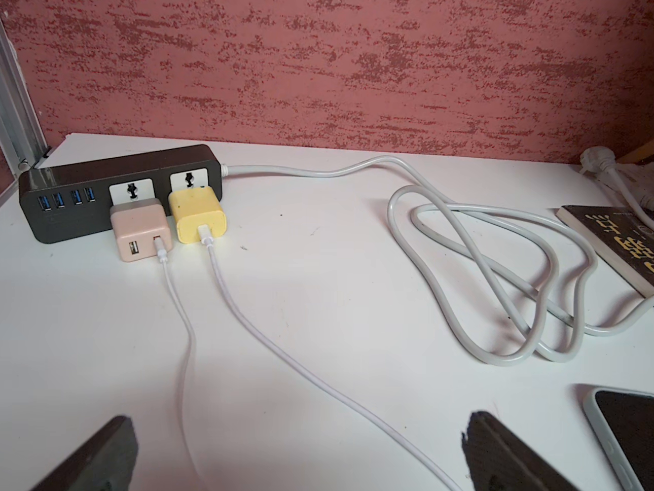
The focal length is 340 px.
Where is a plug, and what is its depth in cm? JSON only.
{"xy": [140, 224], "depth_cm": 27.4}
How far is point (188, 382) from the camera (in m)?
0.210
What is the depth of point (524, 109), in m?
0.462
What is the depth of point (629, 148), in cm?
51.2
